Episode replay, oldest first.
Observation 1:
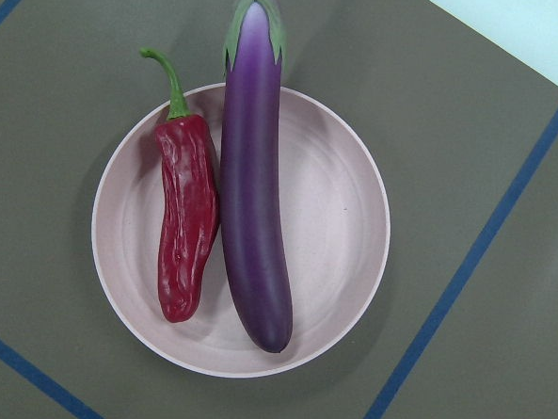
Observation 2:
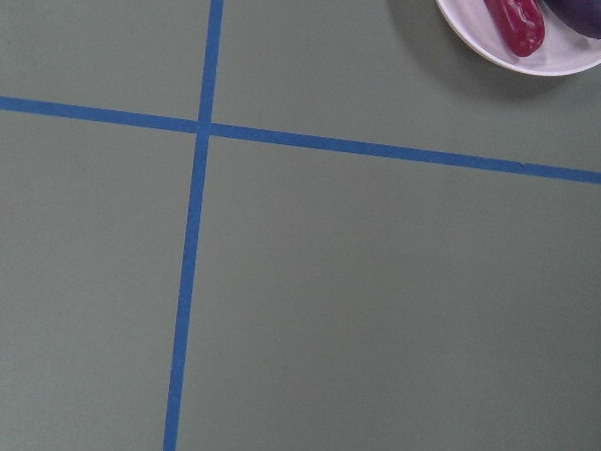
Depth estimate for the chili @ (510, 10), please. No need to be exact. It's roughly 0.36m from the lens.
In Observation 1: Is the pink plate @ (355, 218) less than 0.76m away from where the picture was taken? Yes
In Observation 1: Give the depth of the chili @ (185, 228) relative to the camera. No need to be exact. The camera is 0.28m from the chili @ (185, 228).
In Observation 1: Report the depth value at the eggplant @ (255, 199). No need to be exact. It's about 0.27m away.
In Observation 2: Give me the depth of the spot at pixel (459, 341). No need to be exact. Roughly 0.39m from the viewpoint.
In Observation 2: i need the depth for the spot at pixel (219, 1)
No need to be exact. Roughly 0.37m.
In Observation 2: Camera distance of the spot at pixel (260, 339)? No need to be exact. Estimated at 0.37m.
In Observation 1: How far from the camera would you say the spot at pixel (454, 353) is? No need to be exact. Roughly 0.31m.
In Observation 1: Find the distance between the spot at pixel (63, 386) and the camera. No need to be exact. It's roughly 0.30m from the lens.
